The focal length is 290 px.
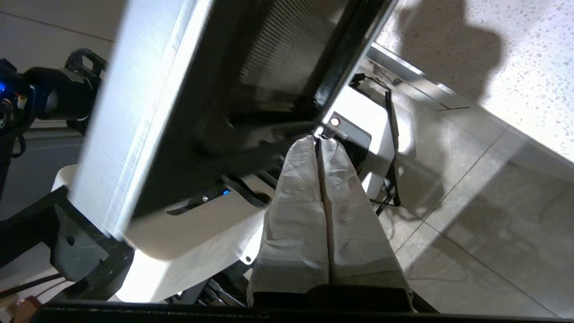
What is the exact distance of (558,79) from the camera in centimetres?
27.8

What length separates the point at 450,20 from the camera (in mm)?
299

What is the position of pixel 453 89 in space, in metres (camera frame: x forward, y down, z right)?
(0.309, -0.078, 0.178)

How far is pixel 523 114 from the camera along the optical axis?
293 mm

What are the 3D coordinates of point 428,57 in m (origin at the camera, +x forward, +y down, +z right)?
(0.313, -0.114, 0.153)

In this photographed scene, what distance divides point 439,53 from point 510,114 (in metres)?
0.097

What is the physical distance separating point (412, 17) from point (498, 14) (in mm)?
80

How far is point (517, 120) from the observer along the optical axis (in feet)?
0.971

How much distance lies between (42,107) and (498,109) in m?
0.569

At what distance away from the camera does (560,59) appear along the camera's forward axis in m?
0.275

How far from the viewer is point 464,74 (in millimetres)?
303

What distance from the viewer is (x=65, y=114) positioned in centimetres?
42.9

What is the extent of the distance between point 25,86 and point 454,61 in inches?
20.68

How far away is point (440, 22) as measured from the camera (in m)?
0.302

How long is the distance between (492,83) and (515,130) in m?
0.056

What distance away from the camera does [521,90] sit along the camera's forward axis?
0.290m

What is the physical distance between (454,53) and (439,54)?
0.015 m

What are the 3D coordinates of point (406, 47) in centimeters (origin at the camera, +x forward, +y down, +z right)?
(31.8, -12.7, 13.1)
